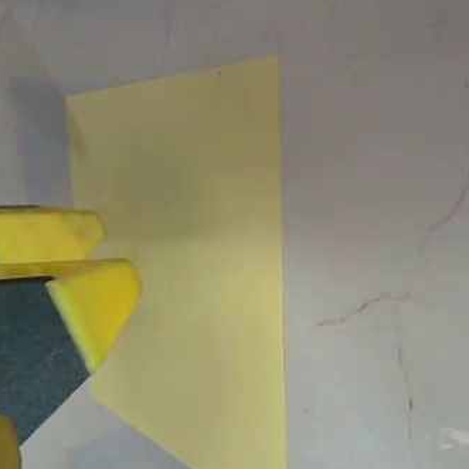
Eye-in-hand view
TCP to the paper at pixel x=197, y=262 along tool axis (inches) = 6.2
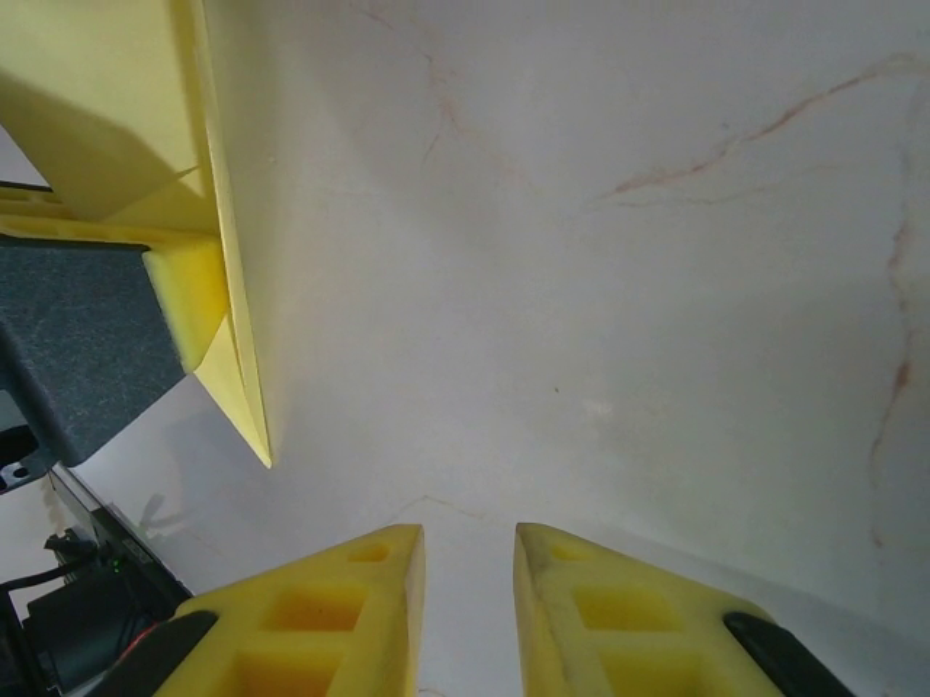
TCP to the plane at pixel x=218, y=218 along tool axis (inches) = 3.9
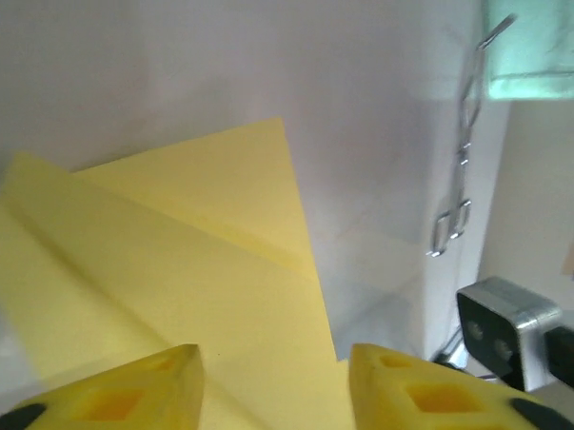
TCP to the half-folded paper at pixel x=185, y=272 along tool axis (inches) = 1.8
